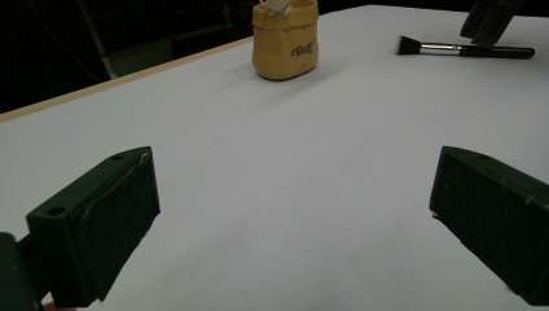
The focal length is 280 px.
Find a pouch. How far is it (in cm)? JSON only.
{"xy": [285, 39], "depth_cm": 31.5}
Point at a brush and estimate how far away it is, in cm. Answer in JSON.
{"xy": [461, 48], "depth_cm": 35.2}
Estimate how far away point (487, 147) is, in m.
0.213
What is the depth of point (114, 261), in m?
0.071
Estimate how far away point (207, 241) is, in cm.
16.7
